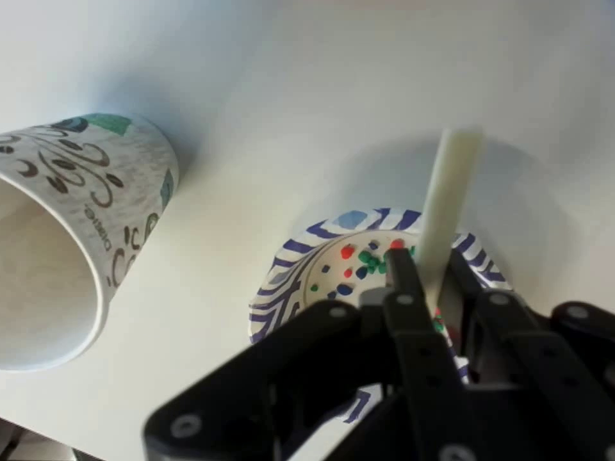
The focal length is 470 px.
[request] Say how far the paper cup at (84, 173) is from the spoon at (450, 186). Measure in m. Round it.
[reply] 0.13 m.
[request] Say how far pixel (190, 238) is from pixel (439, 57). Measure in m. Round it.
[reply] 0.17 m.
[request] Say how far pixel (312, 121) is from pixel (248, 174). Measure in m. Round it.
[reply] 0.05 m.
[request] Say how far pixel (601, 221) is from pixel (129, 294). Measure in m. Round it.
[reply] 0.29 m.
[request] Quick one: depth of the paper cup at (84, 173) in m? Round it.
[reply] 0.18 m.
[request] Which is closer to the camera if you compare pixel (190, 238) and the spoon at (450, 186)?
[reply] The spoon at (450, 186).
